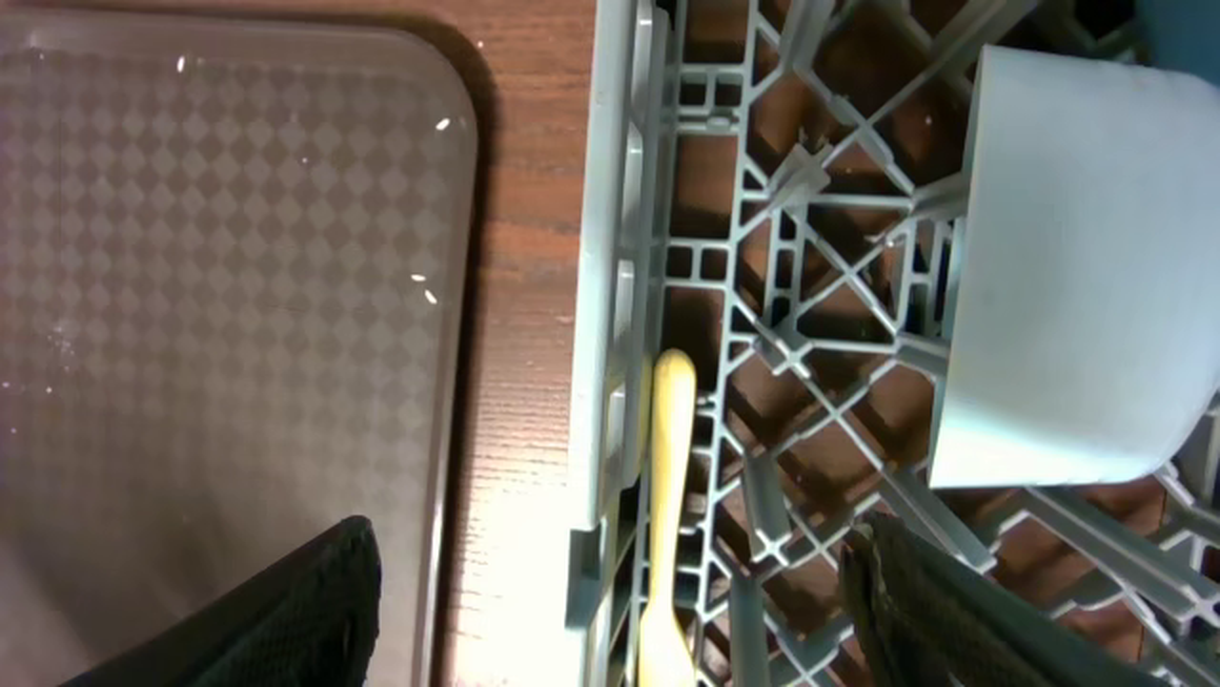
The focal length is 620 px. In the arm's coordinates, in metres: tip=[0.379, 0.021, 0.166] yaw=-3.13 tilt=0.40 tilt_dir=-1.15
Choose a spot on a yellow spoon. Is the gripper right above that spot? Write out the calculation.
Yellow spoon: pixel (658, 621)
Spot straight below the gripper: (670, 409)
Error right in the image ≈ -0.005 m
Error up in the image ≈ -0.092 m
Image right, in the arm's axes = (cos(yaw), sin(yaw)) = (cos(-3.13), sin(-3.13)) = (-1.000, -0.012)
Image up, in the arm's axes = (-sin(yaw), cos(yaw)) = (0.012, -1.000)
Move = error right × image right + error up × image up = -0.005 × (-1.000, -0.012) + (-0.092) × (0.012, -1.000) = (0.004, 0.092) m
Goal = tip + move = (0.379, 0.021) + (0.004, 0.092) = (0.383, 0.113) m
Distance to move = √(0.004² + 0.092²) = 0.092 m
Lined up (within 0.02 m)? 0.092 ≥ 0.02, so no
